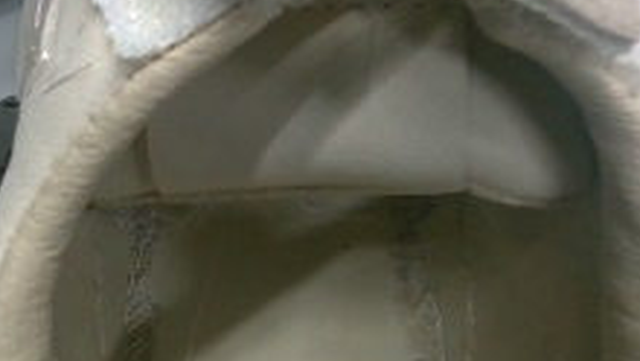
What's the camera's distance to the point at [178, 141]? approx. 6.6 centimetres
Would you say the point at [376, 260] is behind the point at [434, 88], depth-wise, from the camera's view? yes
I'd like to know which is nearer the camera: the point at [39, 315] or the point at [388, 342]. the point at [39, 315]
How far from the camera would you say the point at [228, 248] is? approx. 9.6 centimetres
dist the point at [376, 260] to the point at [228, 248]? approx. 2.2 centimetres
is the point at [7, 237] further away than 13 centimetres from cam no
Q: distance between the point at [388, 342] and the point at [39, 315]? approx. 5.3 centimetres
